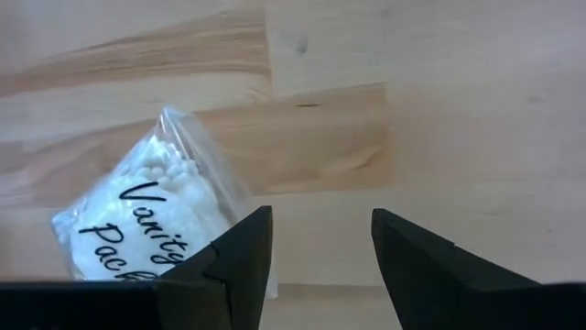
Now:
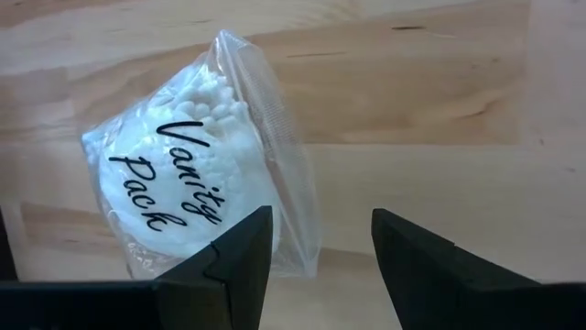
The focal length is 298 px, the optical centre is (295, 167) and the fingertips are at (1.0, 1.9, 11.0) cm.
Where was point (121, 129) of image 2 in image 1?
[88, 204]
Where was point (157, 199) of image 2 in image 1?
[127, 259]
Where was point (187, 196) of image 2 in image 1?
[154, 249]
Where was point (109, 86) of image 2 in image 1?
[65, 156]
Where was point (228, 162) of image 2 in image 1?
[185, 211]
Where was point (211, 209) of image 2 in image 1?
[177, 255]
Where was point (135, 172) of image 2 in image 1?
[104, 239]
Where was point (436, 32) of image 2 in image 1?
[328, 108]
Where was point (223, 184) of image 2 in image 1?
[184, 230]
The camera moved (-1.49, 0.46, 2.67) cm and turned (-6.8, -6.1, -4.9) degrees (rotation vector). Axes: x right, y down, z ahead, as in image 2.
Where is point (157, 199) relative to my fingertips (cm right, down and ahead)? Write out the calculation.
Same point in image 1: (127, 259)
Lens distortion: small
Corrected for the turn = (127, 259) rotated by (6.8, 6.1, 4.9) degrees = (165, 206)
Disparity in x = 165 - 157 = 8 px, too small to triangulate
Depth ≈ 13.4 cm
Right of the camera = (x - centre x) · depth / focal length = (157 - 295) · 13.4 / 298 = -6.2 cm
Down from the camera = (y - centre y) · depth / focal length = (199 - 167) · 13.4 / 298 = 1.4 cm
From the fingertips = (right, down, depth) - fingertips = (-6.2, 1.4, 13.4) - (1.0, 1.9, 11.0) = (-7.2, -0.5, 2.4) cm
Between the fingers? no
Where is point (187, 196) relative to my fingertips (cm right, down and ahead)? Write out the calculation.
Same point in image 1: (154, 249)
Lens distortion: small
Corrected for the turn = (154, 249) rotated by (6.8, 6.1, 4.9) degrees = (189, 199)
Disparity in y = 199 - 196 = 3 px, too small to triangulate
Depth ≈ 13.0 cm
Right of the camera = (x - centre x) · depth / focal length = (187 - 295) · 13.0 / 298 = -4.7 cm
Down from the camera = (y - centre y) · depth / focal length = (196 - 167) · 13.0 / 298 = 1.3 cm
From the fingertips = (right, down, depth) - fingertips = (-4.7, 1.3, 13.0) - (1.0, 1.9, 11.0) = (-5.7, -0.6, 2.0) cm
Between the fingers? no
